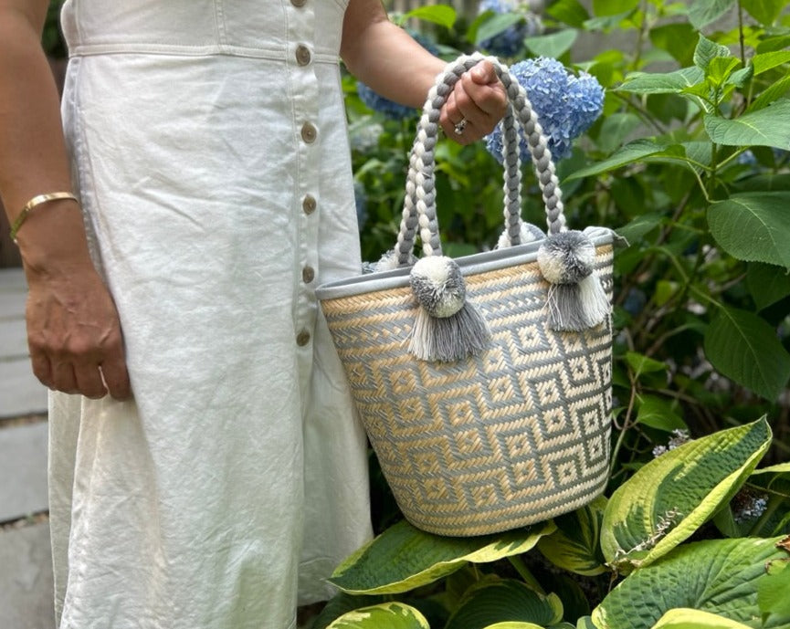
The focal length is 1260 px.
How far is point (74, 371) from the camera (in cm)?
113.2
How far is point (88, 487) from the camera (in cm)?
121.3
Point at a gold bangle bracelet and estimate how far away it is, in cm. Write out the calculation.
Location: (34, 204)
Edges: (11, 225), (70, 193)
Size in pixels = √((70 - 11)² + (225 - 193)²) = 67 px
Real size ≈ 5.9 cm
Distance = focal length · real size / size in pixels = 1260 · 5.9 / 67 = 111.0 cm
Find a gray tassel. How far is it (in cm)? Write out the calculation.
Location: (444, 313)
Edges: (429, 256), (456, 360)
Size in pixels = √((456 - 429)² + (360 - 256)²) = 107 px
Real size ≈ 9.8 cm
Distance = focal length · real size / size in pixels = 1260 · 9.8 / 107 = 115.4 cm
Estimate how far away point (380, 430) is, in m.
1.24
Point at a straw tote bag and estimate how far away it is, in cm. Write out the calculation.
Location: (481, 350)
Edges: (478, 57), (489, 532)
Size in pixels = √((489 - 478)² + (532 - 57)²) = 475 px
Real size ≈ 44.9 cm
Distance = focal length · real size / size in pixels = 1260 · 44.9 / 475 = 119.1 cm
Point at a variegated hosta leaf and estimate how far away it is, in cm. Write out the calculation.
Location: (425, 558)
Edges: (330, 578), (553, 530)
Size in pixels = √((553 - 330)² + (578 - 530)²) = 228 px
Real size ≈ 22.8 cm
Distance = focal length · real size / size in pixels = 1260 · 22.8 / 228 = 126.0 cm
